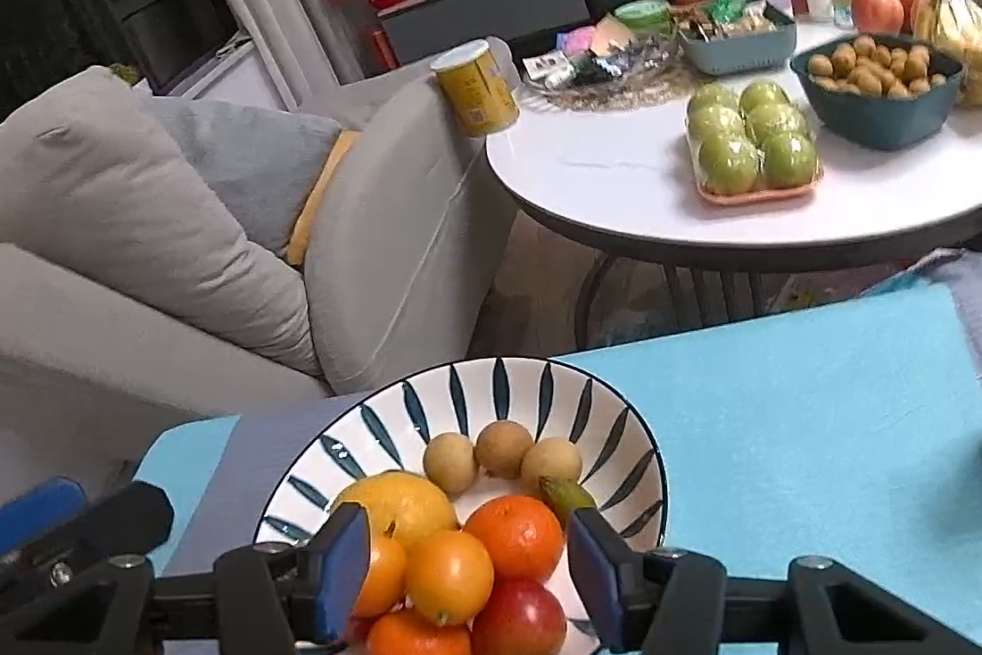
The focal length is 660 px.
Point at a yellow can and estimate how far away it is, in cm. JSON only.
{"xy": [476, 87], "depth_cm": 84.0}
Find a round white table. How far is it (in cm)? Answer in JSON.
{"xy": [639, 178], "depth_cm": 66.6}
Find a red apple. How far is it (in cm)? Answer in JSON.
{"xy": [519, 625], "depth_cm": 20.9}
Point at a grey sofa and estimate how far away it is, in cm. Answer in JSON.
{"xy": [104, 268], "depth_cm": 47.4}
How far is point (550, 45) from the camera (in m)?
2.001
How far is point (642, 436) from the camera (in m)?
0.252
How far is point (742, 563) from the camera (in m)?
0.232
